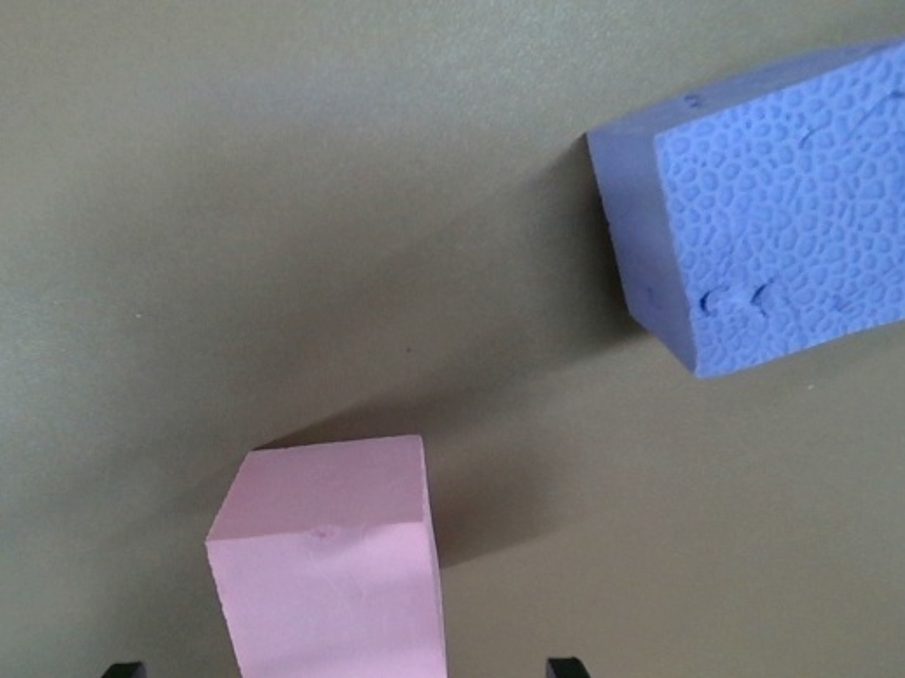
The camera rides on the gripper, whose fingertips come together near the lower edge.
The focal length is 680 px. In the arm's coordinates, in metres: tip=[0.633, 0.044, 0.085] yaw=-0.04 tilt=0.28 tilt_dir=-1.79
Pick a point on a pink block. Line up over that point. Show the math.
Pink block: pixel (322, 549)
Going straight down, the gripper lands at: (359, 598)
Offset right in the image ≈ -0.010 m
Offset up in the image ≈ 0.017 m
Image right, in the arm's axes = (cos(yaw), sin(yaw)) = (cos(-0.04), sin(-0.04)) = (0.999, -0.040)
Image up, in the arm's axes = (-sin(yaw), cos(yaw)) = (0.040, 0.999)
Move = offset right × image right + offset up × image up = -0.010 × (0.999, -0.040) + 0.017 × (0.040, 0.999) = (-0.009, 0.017) m
Target = tip + move = (0.633, 0.044) + (-0.009, 0.017) = (0.624, 0.061) m
Length of the move = √((-0.009)² + 0.017²) = 0.019 m
Lined up before the move (within 0.02 m)? 0.019 < 0.02, so yes
